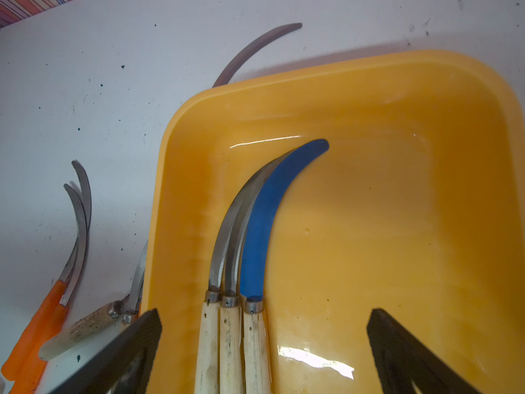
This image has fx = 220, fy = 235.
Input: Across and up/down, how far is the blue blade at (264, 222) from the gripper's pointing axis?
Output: Left: 0.4 centimetres, then down: 2.7 centimetres
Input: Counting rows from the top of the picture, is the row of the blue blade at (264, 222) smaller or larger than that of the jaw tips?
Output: Smaller
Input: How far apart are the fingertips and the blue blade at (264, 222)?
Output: Approx. 12.0 centimetres
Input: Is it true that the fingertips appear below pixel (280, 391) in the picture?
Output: No
